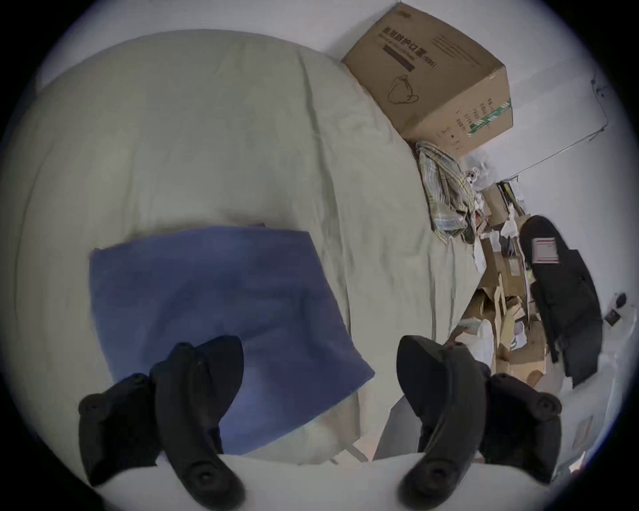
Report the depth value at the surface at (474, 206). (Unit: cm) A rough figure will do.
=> 53
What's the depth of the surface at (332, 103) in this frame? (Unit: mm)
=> 358
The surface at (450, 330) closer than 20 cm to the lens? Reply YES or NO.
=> NO.
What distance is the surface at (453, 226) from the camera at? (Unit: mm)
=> 430
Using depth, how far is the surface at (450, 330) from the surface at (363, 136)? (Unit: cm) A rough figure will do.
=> 50
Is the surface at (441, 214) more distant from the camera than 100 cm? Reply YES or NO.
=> NO.
